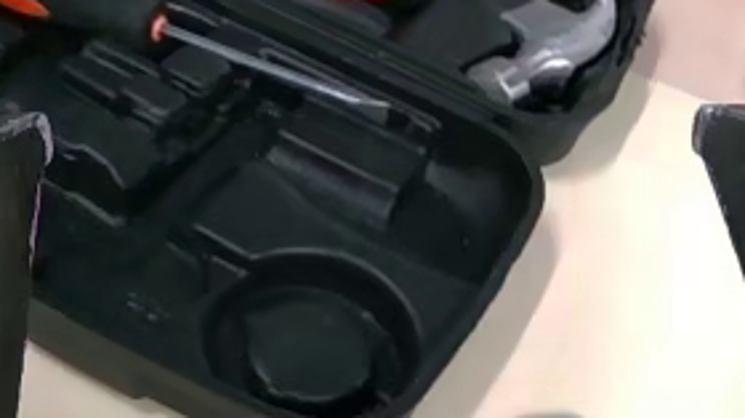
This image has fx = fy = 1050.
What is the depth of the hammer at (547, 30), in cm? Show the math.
True size ≈ 3.4 cm
Endpoints: (519, 6), (587, 66)
Size in pixels = √((587 − 519)² + (66 − 6)²) = 91 px
Depth = focal length × true size / size in pixels = 1050 × 3.4 / 91 = 39.2 cm
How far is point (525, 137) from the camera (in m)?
0.344
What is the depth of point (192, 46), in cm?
34.9
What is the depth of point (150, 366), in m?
0.260
